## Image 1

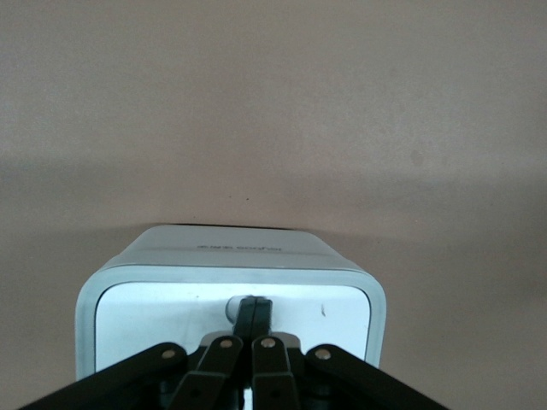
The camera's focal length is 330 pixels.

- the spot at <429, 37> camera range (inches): 10.3
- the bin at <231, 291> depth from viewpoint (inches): 6.0
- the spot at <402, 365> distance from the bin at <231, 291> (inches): 9.4
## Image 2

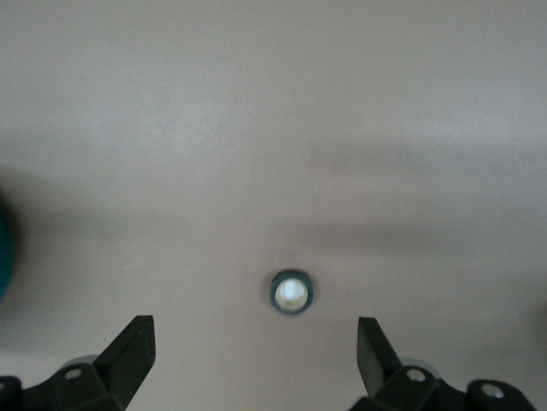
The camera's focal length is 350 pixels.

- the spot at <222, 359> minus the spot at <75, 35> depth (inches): 2.6
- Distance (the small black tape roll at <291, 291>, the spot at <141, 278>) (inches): 7.3
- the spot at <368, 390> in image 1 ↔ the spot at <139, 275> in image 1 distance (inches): 4.0
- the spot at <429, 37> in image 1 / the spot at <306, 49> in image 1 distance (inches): 4.0
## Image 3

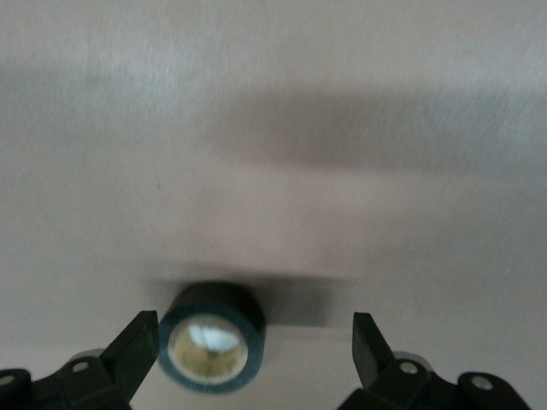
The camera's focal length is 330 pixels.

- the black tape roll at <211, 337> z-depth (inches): 6.0
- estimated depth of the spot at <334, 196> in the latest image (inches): 5.7
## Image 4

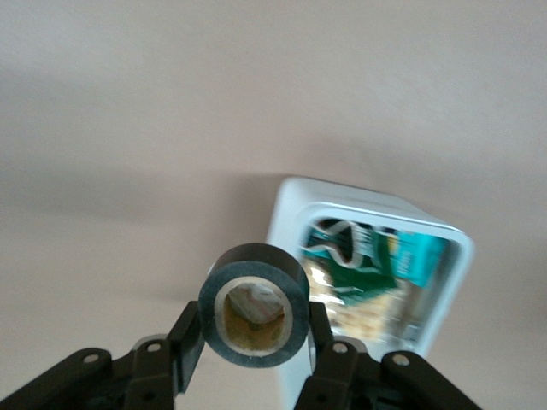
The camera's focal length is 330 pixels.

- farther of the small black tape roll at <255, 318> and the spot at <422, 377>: small black tape roll at <255, 318>
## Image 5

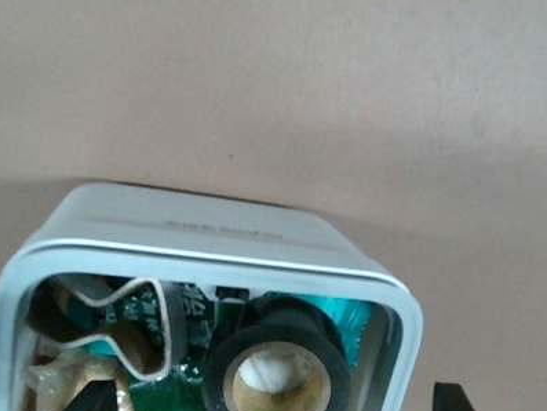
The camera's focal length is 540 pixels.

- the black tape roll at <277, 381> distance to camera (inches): 7.8
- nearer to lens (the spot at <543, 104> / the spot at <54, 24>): spot at <54, 24>
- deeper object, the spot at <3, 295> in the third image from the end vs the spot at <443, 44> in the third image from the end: spot at <3, 295> in the third image from the end
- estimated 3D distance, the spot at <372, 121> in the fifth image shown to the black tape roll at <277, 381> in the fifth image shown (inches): 6.3
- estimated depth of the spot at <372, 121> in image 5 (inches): 11.7
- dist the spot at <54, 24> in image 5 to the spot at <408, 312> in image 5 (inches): 8.1
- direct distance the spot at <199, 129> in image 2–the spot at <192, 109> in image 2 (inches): 0.9
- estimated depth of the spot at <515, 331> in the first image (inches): 12.8
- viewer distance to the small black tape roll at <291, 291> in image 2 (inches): 16.2
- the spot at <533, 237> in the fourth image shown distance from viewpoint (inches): 16.1
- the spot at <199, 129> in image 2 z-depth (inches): 15.5
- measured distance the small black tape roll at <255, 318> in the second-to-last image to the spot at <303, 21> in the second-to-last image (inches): 10.8
